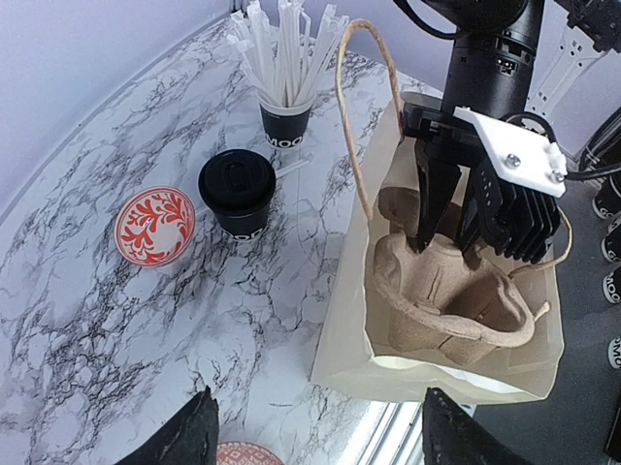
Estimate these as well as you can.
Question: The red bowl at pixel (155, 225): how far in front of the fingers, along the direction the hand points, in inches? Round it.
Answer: About 13 inches.

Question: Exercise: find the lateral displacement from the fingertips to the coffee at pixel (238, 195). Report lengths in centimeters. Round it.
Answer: 8 centimeters left or so.

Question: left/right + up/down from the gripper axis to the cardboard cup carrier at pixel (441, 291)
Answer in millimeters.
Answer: To center the cardboard cup carrier at pixel (441, 291) on the tool axis, the gripper moves 92 millimeters right and 45 millimeters down.

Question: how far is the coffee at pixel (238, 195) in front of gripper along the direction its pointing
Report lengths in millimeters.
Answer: I'd say 264 millimeters.

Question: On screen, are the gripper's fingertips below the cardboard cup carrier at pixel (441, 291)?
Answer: Yes.

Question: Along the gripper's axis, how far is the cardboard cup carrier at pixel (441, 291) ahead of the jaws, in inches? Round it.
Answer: I'd say 5 inches.

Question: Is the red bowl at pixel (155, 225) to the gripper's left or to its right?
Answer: Pretty sure it's left.

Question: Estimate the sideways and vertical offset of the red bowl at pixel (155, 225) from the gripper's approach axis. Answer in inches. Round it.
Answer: To center the red bowl at pixel (155, 225) on the tool axis, the gripper moves 9 inches left and 3 inches down.

